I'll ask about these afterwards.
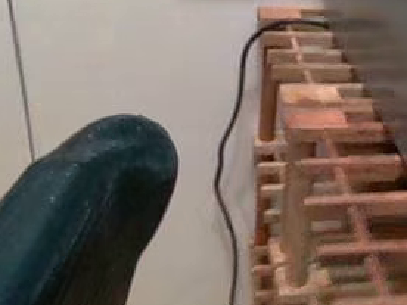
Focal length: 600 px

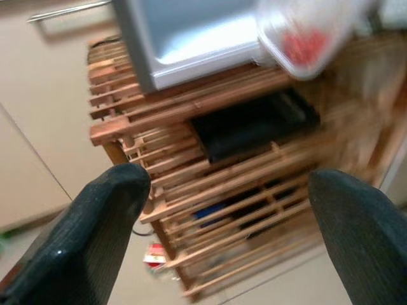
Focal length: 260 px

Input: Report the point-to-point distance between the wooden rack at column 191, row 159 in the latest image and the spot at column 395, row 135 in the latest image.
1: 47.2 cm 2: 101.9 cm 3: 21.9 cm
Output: 1
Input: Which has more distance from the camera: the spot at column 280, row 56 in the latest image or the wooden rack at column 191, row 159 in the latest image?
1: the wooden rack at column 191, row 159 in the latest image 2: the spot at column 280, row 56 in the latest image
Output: 1
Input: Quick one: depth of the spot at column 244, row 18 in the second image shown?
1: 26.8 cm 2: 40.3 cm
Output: 2
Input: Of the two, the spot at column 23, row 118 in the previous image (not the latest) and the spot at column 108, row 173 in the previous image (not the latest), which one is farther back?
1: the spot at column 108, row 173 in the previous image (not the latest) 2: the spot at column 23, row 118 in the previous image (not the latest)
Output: 2
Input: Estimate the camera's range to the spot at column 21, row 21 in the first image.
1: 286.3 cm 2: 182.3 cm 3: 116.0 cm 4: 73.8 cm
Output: 4
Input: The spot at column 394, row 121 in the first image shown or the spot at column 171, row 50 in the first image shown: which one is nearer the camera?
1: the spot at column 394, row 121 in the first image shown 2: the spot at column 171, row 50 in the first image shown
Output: 1
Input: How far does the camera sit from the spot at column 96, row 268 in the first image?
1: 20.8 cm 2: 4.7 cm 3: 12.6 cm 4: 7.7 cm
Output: 4
